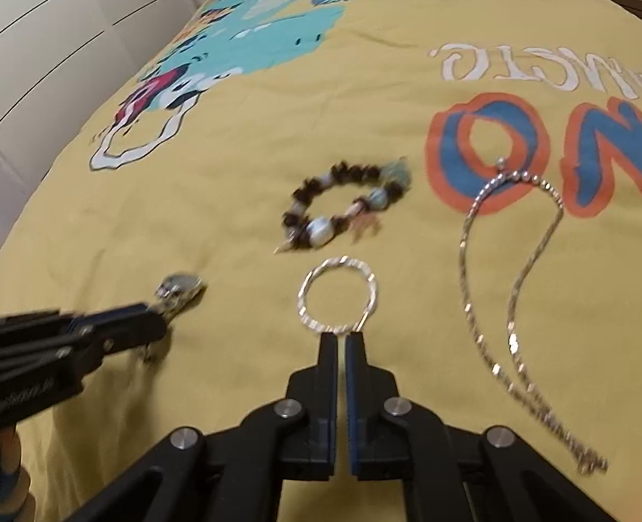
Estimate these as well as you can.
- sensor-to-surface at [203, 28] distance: 30.2 in
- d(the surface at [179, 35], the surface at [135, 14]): 21.4 in
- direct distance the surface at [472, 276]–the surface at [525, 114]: 5.5 in
